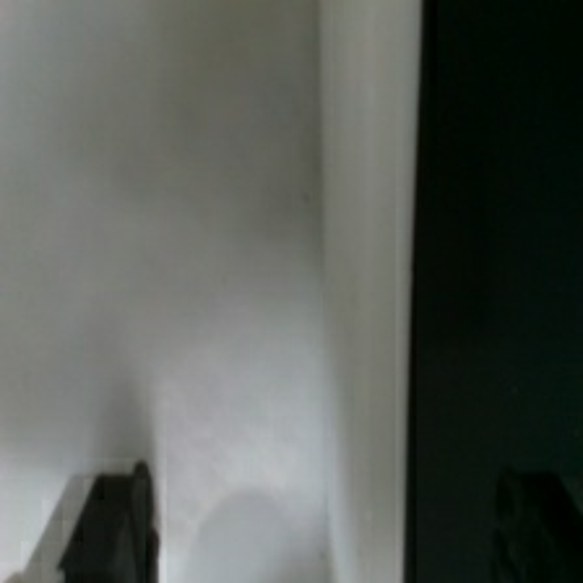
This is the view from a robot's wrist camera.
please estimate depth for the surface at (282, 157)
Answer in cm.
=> It's about 8.0 cm away.
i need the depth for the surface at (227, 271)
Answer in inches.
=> The depth is 3.2 in.
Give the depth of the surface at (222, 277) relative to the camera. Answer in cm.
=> Looks like 8.2 cm.
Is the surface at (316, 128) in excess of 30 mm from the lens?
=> yes
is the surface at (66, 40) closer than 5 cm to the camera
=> no
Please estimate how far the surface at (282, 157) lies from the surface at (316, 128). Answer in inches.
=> The distance is about 0.3 in.
